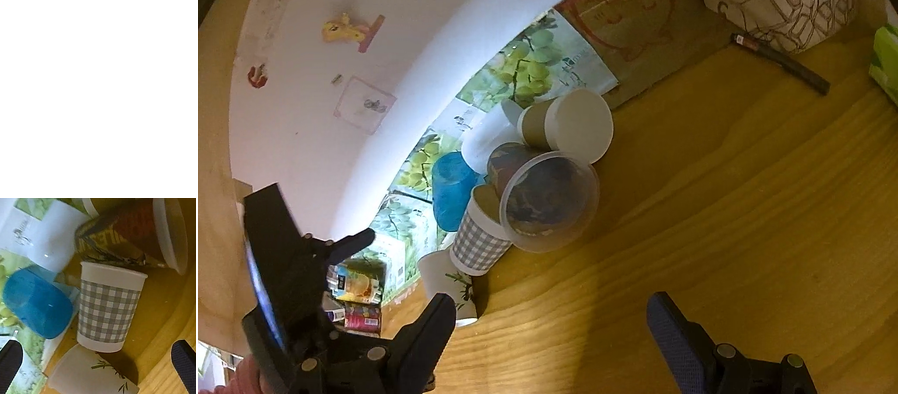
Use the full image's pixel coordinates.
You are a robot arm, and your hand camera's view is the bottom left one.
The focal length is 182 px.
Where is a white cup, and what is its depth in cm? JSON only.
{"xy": [47, 239], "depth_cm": 27.3}
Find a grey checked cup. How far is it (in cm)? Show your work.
Position in the image: (108, 307)
Edges: (79, 303), (134, 314)
Size in the image = √((134 − 79)² + (314 − 303)²) = 56 px
Actual size ≈ 6.0 cm
Depth = focal length × actual size ÷ size in the image = 182 × 6.0 ÷ 56 = 19.5 cm
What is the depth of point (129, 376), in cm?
21.8
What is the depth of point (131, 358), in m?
0.220
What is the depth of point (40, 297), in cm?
26.0
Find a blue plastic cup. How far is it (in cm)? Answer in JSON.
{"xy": [39, 302], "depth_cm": 25.8}
